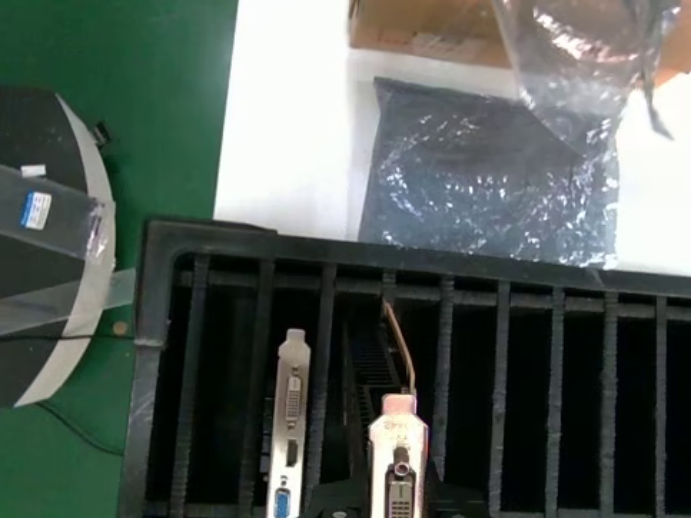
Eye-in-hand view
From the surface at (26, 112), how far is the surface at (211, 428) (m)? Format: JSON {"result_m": 0.727}
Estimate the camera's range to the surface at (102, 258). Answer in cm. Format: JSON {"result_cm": 90.2}
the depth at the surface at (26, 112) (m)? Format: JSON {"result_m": 0.901}
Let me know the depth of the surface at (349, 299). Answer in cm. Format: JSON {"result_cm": 36.9}
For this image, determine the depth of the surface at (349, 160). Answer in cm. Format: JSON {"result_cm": 49.7}
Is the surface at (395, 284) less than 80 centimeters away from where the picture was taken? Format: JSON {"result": true}
